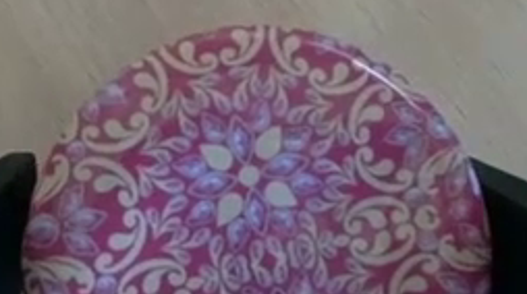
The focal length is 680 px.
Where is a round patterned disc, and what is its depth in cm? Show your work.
Location: (256, 243)
Edges: (25, 237), (488, 237)
Size in the image = 488 − 25 = 463 px
Actual size ≈ 5.9 cm
Depth = focal length × actual size ÷ size in the image = 680 × 5.9 ÷ 463 = 8.7 cm
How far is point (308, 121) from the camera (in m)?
0.088
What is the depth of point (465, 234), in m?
0.085
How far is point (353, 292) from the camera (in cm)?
8.4
